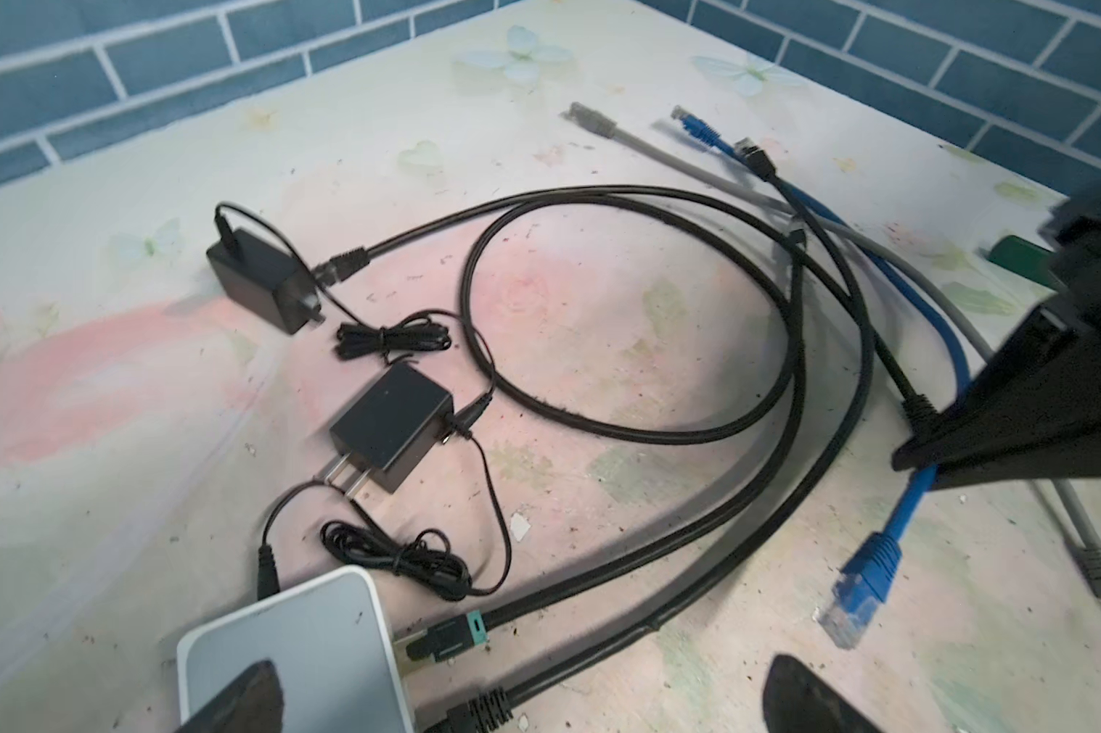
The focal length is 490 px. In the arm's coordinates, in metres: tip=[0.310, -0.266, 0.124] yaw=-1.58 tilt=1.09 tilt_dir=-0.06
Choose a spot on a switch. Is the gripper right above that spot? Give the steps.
Switch: at (324, 638)
Spot straight below the gripper: (490, 726)
Offset right in the picture ≈ -0.063 m
Offset up in the picture ≈ 0.026 m
Picture right, in the arm's axes = (cos(yaw), sin(yaw)) = (cos(-1.58), sin(-1.58)) = (-0.009, -1.000)
Picture up, in the arm's axes = (-sin(yaw), cos(yaw)) = (1.000, -0.009)
Move = offset right * picture right + offset up * picture up = -0.063 * (-0.009, -1.000) + 0.026 * (1.000, -0.009) = (0.027, 0.063) m
New position = tip + move = (0.310, -0.266) + (0.027, 0.063) = (0.337, -0.203) m
Distance to move = sqrt(0.027^2 + 0.063^2) = 0.069 m
Lined up (within 0.02 m)? 0.069 >= 0.02, so no
